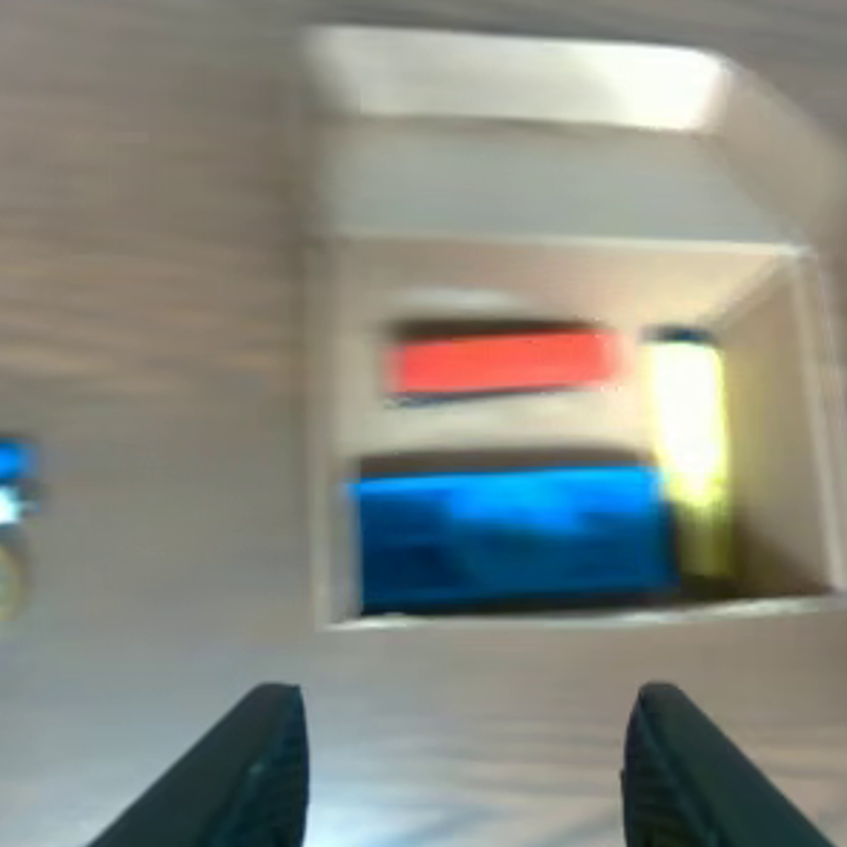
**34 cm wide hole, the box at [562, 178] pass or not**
yes

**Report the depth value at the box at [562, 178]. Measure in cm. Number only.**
40.3

